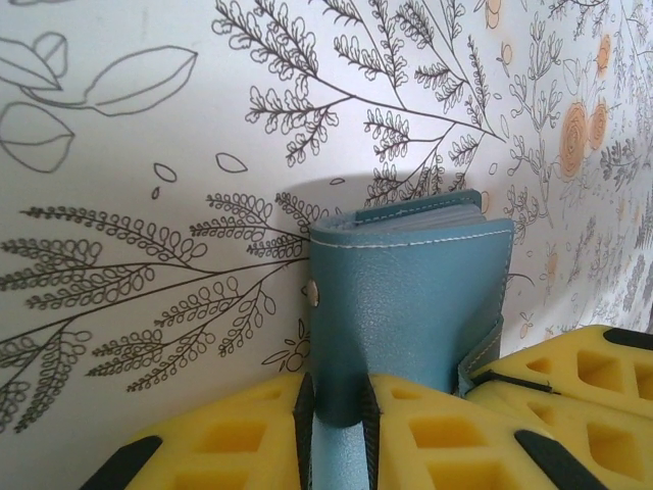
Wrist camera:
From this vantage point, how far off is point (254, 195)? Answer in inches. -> 3.3 inches
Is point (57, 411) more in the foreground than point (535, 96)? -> yep
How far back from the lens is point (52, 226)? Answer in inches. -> 2.4 inches
